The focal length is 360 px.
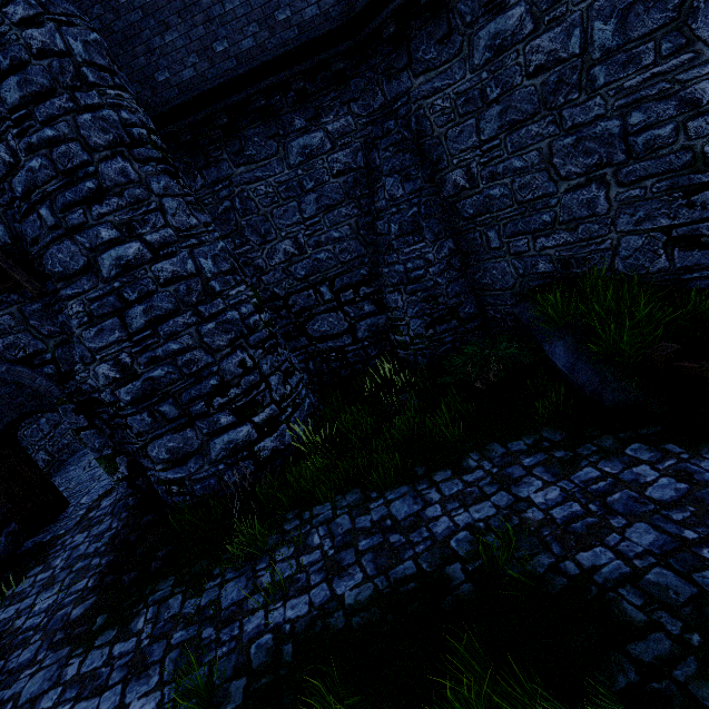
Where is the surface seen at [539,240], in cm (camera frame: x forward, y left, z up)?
(778, -403, 248)

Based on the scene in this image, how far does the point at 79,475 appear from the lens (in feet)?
37.7

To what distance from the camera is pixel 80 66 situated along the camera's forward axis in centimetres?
628

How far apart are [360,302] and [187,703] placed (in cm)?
866

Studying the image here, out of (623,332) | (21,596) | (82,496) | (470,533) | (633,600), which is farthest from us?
(82,496)

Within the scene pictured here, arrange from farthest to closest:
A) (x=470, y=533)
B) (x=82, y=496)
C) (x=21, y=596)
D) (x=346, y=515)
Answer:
(x=82, y=496), (x=21, y=596), (x=346, y=515), (x=470, y=533)

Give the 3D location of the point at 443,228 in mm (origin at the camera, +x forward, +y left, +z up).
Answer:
(8757, -2184, 3096)

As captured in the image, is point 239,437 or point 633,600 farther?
point 239,437

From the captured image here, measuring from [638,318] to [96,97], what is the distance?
1037 centimetres

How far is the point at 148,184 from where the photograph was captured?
682cm

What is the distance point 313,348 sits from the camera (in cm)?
1097

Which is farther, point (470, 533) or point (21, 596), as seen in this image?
point (21, 596)

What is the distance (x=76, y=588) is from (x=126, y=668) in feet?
9.20

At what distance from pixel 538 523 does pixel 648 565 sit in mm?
1101

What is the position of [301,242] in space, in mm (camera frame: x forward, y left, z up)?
(9834, 1483, 3111)

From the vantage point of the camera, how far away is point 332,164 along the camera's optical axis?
912 centimetres

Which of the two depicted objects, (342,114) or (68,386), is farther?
(342,114)

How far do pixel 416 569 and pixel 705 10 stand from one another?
848 cm

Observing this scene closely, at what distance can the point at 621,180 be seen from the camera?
637cm

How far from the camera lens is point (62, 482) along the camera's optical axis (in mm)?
11511

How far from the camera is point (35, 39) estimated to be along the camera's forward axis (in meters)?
5.96

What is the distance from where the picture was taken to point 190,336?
709cm

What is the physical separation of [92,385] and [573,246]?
1042cm
